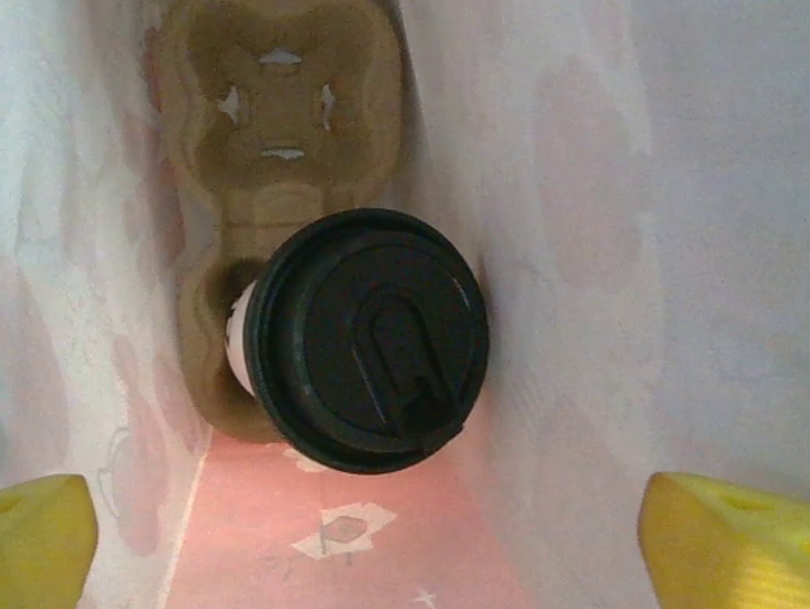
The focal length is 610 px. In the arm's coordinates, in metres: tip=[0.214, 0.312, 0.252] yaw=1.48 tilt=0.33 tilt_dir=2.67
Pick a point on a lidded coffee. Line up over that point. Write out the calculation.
Lidded coffee: at (368, 339)
Where the gripper would land: (327, 350)
Gap right in the image ≈ 0.013 m
Gap up in the image ≈ 0.001 m
Image right, in the arm's axes = (cos(yaw), sin(yaw)) = (cos(1.48), sin(1.48)) = (0.091, 0.996)
Image up, in the arm's axes = (-sin(yaw), cos(yaw)) = (-0.996, 0.091)
Move = gap right · image right + gap up · image up = 0.013 · (0.091, 0.996) + 0.001 · (-0.996, 0.091) = (0.000, 0.013) m
New position = tip + move = (0.214, 0.312) + (0.000, 0.013) = (0.214, 0.325) m
Length of the move = √(0.000² + 0.013²) = 0.013 m
Lined up to begin with (within 0.02 m)? 0.013 < 0.02, so yes
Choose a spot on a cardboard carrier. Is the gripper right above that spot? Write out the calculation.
Cardboard carrier: at (359, 44)
Where the gripper would land: (327, 350)
Gap right in the image ≈ 0.025 m
Gap up in the image ≈ 0.111 m
Image right, in the arm's axes = (cos(yaw), sin(yaw)) = (cos(1.48), sin(1.48)) = (0.091, 0.996)
Image up, in the arm's axes = (-sin(yaw), cos(yaw)) = (-0.996, 0.091)
Move = gap right · image right + gap up · image up = 0.025 · (0.091, 0.996) + 0.111 · (-0.996, 0.091) = (-0.108, 0.035) m
New position = tip + move = (0.214, 0.312) + (-0.108, 0.035) = (0.106, 0.347) m
Length of the move = √((-0.108)² + 0.035²) = 0.114 m
Lined up (within 0.02 m)? 0.114 ≥ 0.02, so no
